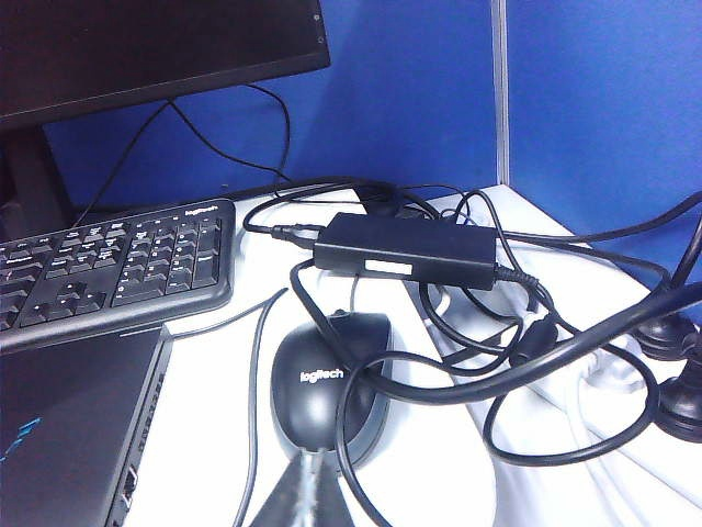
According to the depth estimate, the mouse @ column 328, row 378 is 0.230 metres from the camera.
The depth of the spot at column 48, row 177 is 0.462 metres.
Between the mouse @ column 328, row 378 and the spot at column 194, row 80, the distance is 0.283 metres.
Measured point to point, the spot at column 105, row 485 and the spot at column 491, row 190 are 0.535 metres apart.
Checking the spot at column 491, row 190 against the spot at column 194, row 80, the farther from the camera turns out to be the spot at column 491, row 190.
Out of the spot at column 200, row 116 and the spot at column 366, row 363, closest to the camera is the spot at column 366, row 363.
